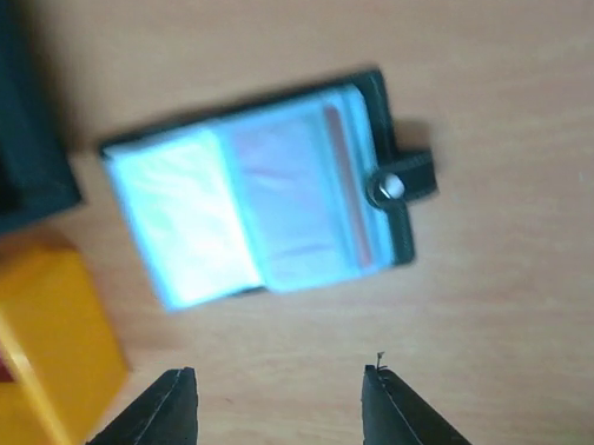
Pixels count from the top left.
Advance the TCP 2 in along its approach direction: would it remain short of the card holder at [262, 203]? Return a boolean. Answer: True
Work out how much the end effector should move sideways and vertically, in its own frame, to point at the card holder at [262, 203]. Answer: 0.4 in to the left, 0.8 in down
